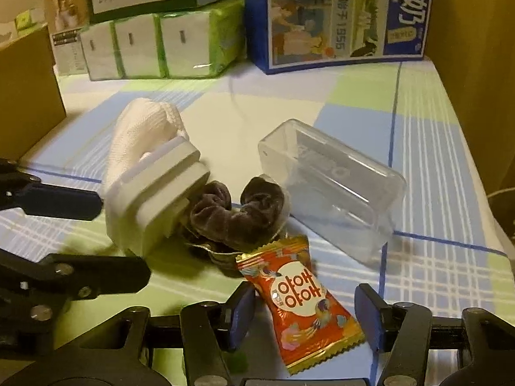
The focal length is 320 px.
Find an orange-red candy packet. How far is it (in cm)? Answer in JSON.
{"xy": [314, 328], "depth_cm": 14.8}
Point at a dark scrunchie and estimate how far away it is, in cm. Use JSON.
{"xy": [244, 228], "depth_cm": 17.3}
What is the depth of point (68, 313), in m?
0.151
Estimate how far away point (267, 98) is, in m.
0.348
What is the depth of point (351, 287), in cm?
17.8
